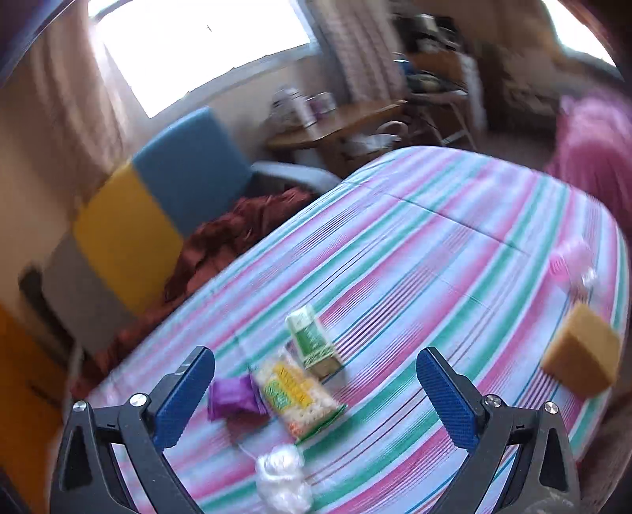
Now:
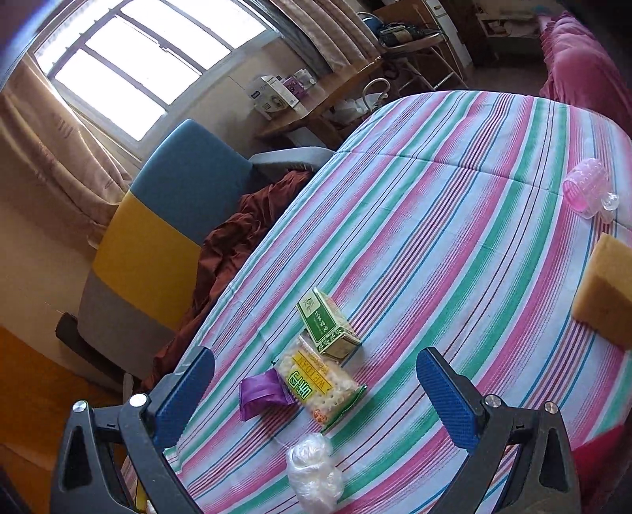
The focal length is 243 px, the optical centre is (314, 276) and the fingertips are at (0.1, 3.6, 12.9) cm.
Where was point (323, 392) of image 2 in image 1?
[303, 405]
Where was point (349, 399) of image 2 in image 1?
[328, 416]
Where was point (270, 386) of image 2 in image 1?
[243, 392]
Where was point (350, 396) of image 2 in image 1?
[330, 413]
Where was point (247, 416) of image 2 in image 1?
[215, 418]
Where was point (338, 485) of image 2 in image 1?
[307, 498]
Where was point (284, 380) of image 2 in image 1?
[260, 388]
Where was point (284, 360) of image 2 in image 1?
[264, 369]
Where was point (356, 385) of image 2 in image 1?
[336, 404]
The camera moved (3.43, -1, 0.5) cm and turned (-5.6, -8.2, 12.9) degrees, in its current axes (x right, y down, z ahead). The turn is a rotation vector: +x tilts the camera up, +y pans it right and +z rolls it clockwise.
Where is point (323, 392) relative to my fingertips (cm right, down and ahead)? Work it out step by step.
Match in image 1: (303, 405)
Lens distortion: large, but it mostly cancels out here
Corrected for the turn = (303, 405) rotated by (5.6, 8.2, -12.9) degrees = (363, 373)
Shift in x = 363 - 323 = 40 px
Pixels from centre = 363 - 314 = 49 px
Depth = (focal length * move right - pixels from centre * move ahead) / shift = (243 * 3.43 - 49 * 0.5) / 40 = (833.49 - 24.5) / 40 = 808.99 / 40 = 20.2 cm
Right of the camera ≈ 0.9 cm
Down from the camera ≈ 10.4 cm
From the fingertips = (right, down, depth) - fingertips = (0.9, 10.4, 20.2) - (0.1, 3.6, 12.9) = (0.8, 6.8, 7.3) cm
Between the fingers? no
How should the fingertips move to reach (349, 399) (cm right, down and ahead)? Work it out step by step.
Match in image 1: (328, 416)
Lens distortion: large, but it mostly cancels out here
Corrected for the turn = (328, 416) rotated by (5.6, 8.2, -12.9) degrees = (390, 379)
Shift in x = 390 - 349 = 41 px
Pixels from centre = 390 - 314 = 76 px
Depth = (focal length * move right - pixels from centre * move ahead) / shift = (243 * 3.43 - 76 * 0.5) / 41 = (833.49 - 38) / 41 = 795.49 / 41 = 19.4 cm
Right of the camera ≈ 3.1 cm
Down from the camera ≈ 10.8 cm
From the fingertips = (right, down, depth) - fingertips = (3.1, 10.8, 19.4) - (0.1, 3.6, 12.9) = (3.0, 7.2, 6.5) cm
Between the fingers? no
